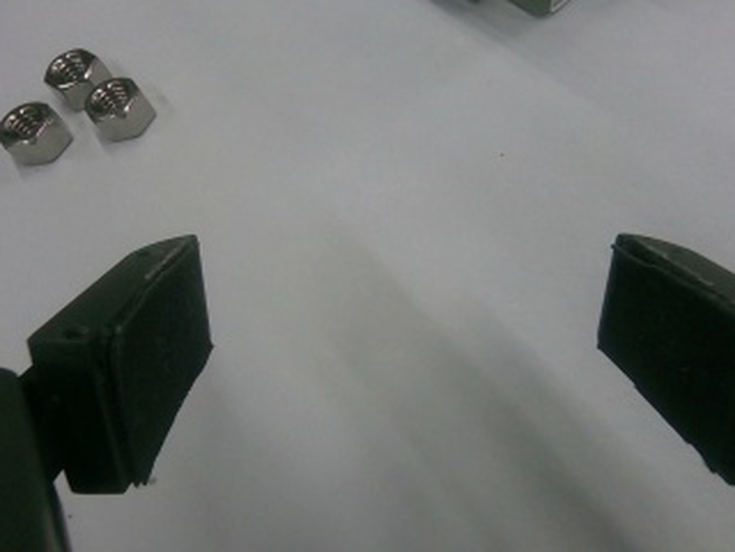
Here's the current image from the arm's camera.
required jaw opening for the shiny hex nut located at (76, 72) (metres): 0.020
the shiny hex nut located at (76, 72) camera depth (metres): 0.193
